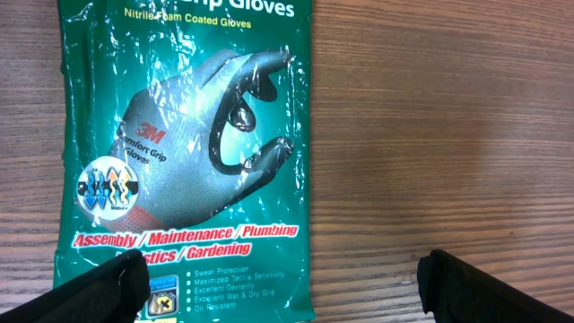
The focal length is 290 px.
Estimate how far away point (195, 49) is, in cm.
15.3
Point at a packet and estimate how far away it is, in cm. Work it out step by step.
Position in the image: (186, 71)
Edges: (64, 161), (308, 161)
Apparent span = 308 - 64 = 244 px
Physical span ≈ 12.9 cm
Distance = focal length · physical span / apparent span = 290 · 12.9 / 244 = 15.3 cm
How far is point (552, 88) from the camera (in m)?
0.237
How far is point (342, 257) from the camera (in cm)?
19.4
